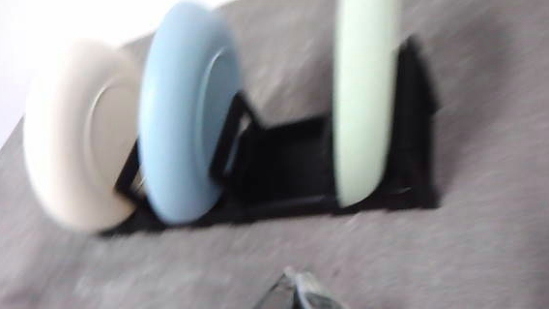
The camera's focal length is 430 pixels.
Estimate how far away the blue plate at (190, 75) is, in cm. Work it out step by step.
Real size ≈ 17.2 cm
Edges: (164, 221), (206, 8)
Apparent size = √((206 - 164)² + (221 - 8)²) = 217 px
Depth = focal length · real size / apparent size = 430 · 17.2 / 217 = 34.1 cm
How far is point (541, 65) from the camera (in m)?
0.367
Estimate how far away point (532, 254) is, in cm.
28.9
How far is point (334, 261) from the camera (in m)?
0.358
